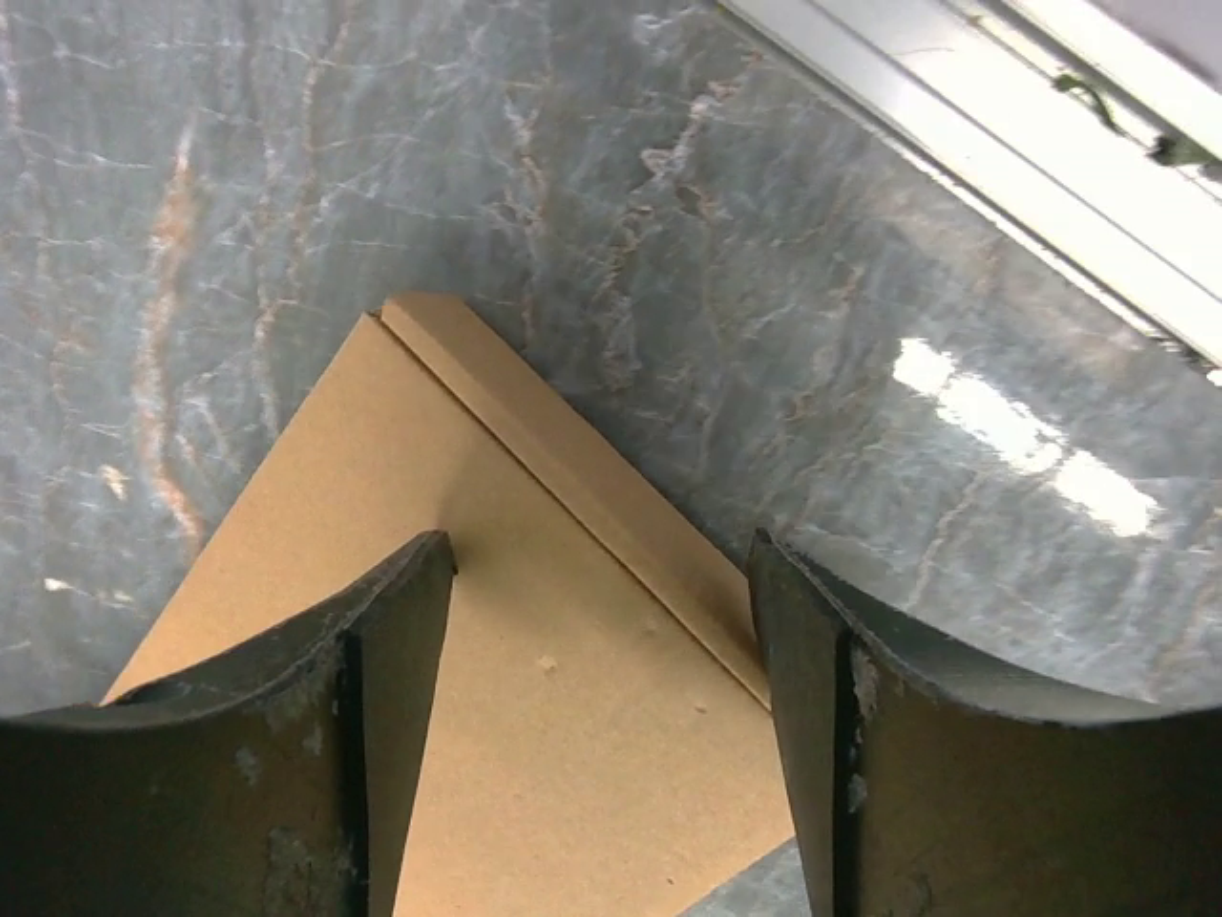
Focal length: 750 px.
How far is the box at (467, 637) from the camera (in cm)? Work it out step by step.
Real size ≈ 13.8 cm
Opposite edges: (256, 474), (753, 858)
Size in pixels = √((753 − 256)² + (858 − 474)²) = 628 px
Depth = focal length × real size / size in pixels = 750 × 13.8 / 628 = 16.5 cm
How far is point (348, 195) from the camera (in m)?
0.17
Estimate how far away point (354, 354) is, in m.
0.15
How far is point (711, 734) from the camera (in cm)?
15.5
